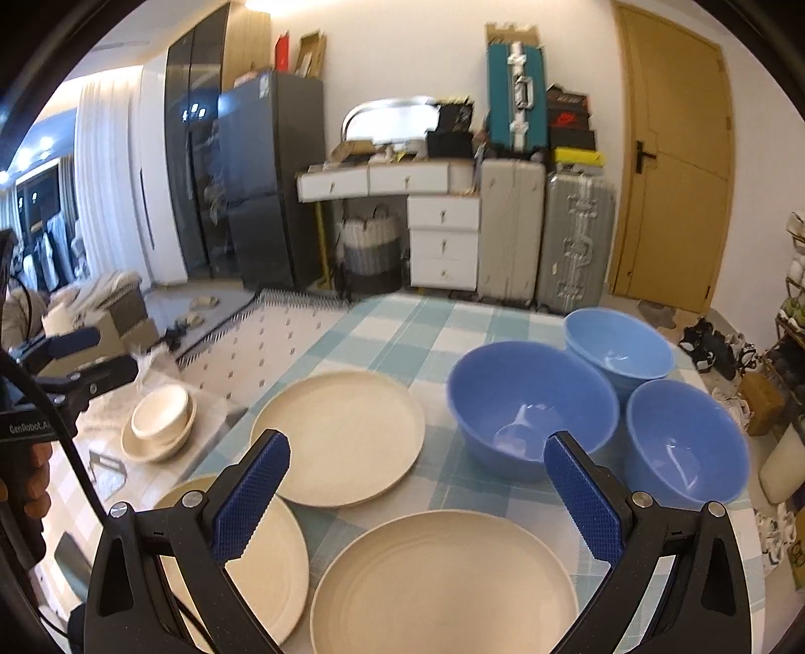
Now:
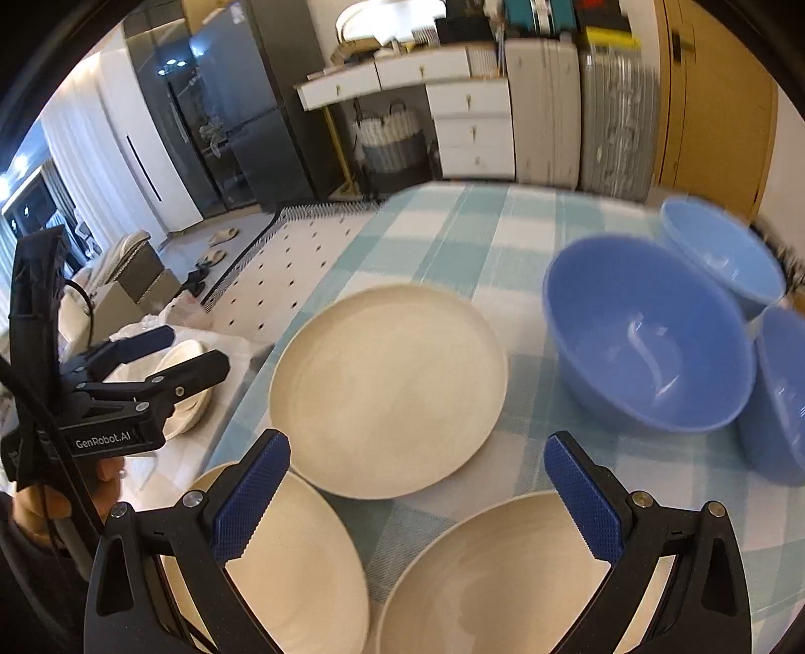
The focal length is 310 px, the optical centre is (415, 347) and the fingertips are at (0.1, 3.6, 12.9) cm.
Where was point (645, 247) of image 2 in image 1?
[537, 348]
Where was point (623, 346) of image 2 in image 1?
[515, 420]
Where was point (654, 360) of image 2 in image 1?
[539, 428]
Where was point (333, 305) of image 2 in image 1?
[305, 379]
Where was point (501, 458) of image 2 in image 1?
[415, 493]
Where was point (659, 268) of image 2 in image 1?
[546, 362]
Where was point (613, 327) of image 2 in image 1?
[508, 407]
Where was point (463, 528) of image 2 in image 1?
[385, 530]
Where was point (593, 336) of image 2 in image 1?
[491, 413]
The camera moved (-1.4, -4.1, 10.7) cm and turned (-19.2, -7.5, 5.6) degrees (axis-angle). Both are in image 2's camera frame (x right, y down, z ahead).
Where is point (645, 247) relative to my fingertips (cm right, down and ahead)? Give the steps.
Match in image 1: (537, 348)
Lens distortion: too large to triangulate
Depth by eye ≈ 20.2 cm
Right of the camera ≈ 19.8 cm
Down from the camera ≈ -8.6 cm
Offset = (right, down, depth) - fingertips = (19.8, -8.6, 20.2) - (0.1, 3.6, 12.9) = (19.7, -12.2, 7.3) cm
Is that point where the fingertips would close? no
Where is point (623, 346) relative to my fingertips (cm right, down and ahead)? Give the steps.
Match in image 1: (515, 420)
Lens distortion: too large to triangulate
Depth by eye ≈ 23.3 cm
Right of the camera ≈ 18.7 cm
Down from the camera ≈ -0.1 cm
Offset = (right, down, depth) - fingertips = (18.7, -0.1, 23.3) - (0.1, 3.6, 12.9) = (18.6, -3.7, 10.4) cm
Is that point where the fingertips would close? no
